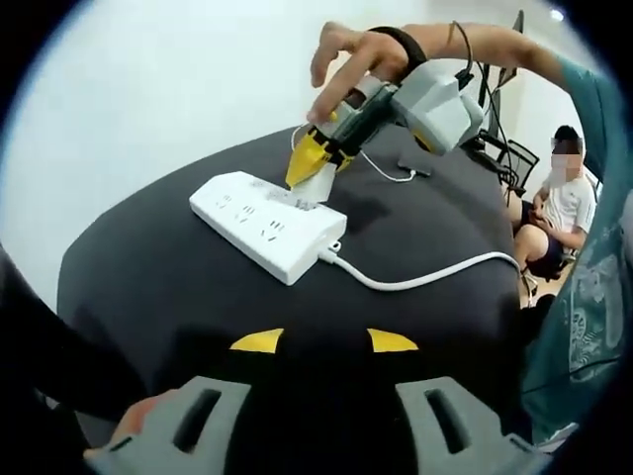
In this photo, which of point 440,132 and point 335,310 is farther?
point 335,310

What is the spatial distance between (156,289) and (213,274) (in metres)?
0.074

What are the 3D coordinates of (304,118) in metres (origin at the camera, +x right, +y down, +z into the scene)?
(-0.060, -0.432, 0.663)

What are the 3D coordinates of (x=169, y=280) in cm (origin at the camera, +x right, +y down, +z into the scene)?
(-16.7, 4.6, 18.3)

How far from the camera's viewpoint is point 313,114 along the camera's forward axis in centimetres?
15.1

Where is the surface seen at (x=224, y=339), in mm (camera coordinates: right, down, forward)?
(-81, 84, 147)

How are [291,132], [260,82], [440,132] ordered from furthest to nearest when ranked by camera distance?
[291,132] > [260,82] > [440,132]

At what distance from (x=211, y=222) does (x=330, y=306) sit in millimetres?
176

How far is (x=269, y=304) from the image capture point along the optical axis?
0.580ft

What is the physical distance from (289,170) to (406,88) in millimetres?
132

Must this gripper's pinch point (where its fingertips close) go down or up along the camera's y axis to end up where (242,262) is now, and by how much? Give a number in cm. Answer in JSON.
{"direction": "up", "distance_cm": 2.5}

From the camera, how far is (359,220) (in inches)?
10.66

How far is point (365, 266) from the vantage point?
213mm

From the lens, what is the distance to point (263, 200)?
23.6cm

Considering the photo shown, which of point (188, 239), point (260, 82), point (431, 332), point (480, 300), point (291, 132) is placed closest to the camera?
point (431, 332)

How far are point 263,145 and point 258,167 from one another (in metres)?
0.143

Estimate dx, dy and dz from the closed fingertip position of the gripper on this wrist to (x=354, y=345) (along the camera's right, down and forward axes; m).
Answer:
(0.029, 0.035, 0.027)

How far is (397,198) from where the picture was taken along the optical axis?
0.316 meters

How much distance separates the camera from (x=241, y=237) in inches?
8.01

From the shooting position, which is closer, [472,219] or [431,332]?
[431,332]

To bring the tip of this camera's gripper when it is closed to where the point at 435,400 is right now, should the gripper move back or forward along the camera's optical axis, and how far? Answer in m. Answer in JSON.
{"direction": "back", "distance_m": 0.075}

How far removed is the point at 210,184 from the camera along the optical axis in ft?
0.863

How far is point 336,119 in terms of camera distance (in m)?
0.148

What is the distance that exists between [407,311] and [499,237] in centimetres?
24.9

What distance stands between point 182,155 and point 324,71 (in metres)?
0.424

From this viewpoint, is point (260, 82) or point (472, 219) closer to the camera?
point (472, 219)

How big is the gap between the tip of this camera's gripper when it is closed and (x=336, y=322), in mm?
50
